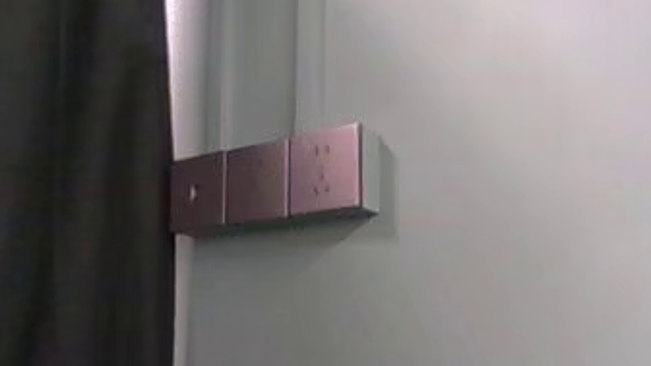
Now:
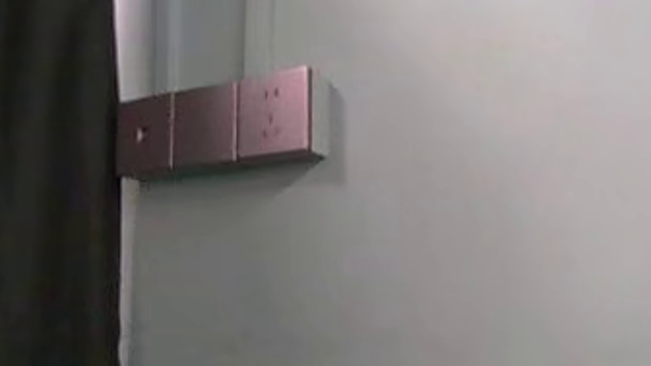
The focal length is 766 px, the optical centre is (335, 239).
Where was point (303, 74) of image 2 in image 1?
[353, 131]
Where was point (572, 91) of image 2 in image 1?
[628, 145]
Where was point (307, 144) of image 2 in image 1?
[358, 200]
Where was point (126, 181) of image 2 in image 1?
[180, 238]
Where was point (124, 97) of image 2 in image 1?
[178, 157]
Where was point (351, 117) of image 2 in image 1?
[402, 173]
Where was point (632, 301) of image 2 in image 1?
out of view
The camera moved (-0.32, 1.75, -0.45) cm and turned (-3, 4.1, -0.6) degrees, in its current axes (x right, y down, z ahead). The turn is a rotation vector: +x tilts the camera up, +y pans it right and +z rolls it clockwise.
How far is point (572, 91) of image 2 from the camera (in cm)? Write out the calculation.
In image 1: (628, 145)
Lens distortion: small
Without the rotation = (628, 145) rotated by (3, -4.1, 0.6) degrees = (570, 110)
Disparity in y = 110 - 91 = 19 px
Pixels from centre = 110 - 239 = -129 px
Depth = (focal length * move down - pixels from centre * move ahead) / disparity = (766 * 1.75 - (-129) * (-0.45)) / 19 = (1340.5 - 58.05) / 19 = 1282.45 / 19 = 67.5 cm
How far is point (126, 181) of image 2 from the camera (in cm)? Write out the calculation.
In image 1: (180, 238)
Lens distortion: small
Without the rotation = (180, 238) rotated by (3, -4.1, 0.6) degrees = (122, 196)
Disparity in y = 196 - 181 = 15 px
Pixels from centre = 196 - 239 = -43 px
Depth = (focal length * move down - pixels from centre * move ahead) / disparity = (766 * 1.75 - (-43) * (-0.45)) / 15 = (1340.5 - 19.35) / 15 = 1321.15 / 15 = 88.1 cm
